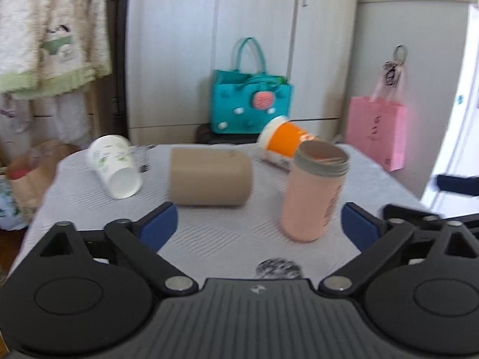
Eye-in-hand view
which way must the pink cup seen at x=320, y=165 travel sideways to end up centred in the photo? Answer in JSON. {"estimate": "left"}
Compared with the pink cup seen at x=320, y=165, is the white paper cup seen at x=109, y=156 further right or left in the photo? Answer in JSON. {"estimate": "left"}
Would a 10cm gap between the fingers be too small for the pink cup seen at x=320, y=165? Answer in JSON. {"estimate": false}
